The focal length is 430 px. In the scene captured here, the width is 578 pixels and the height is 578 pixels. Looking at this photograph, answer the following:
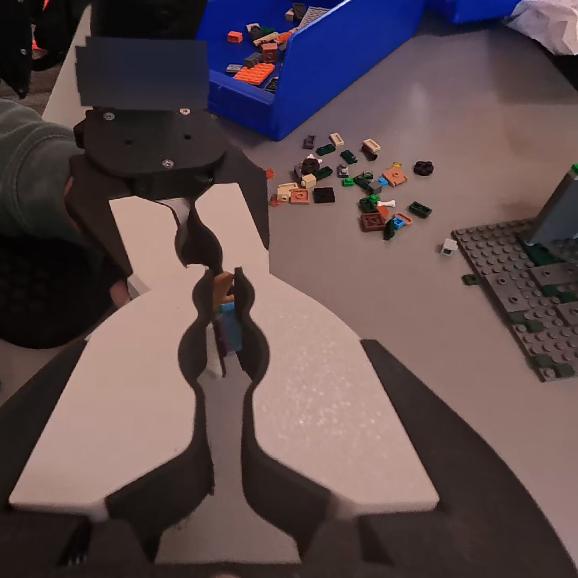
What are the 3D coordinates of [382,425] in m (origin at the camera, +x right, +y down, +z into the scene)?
(0.015, 0.024, 0.079)

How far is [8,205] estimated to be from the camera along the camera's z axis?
0.286 m

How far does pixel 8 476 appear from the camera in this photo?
0.197 ft

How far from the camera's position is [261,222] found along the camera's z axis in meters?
0.208

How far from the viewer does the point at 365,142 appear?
42.8 centimetres

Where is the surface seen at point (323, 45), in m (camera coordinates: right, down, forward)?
(0.024, -0.211, 0.390)

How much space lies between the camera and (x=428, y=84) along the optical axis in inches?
19.41

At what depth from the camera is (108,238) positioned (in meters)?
0.178

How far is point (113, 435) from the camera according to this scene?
6.9cm

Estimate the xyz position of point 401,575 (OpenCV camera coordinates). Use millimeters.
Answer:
(13, 34, 54)

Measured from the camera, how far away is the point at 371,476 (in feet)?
0.228

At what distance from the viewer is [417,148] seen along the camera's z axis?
0.427 metres
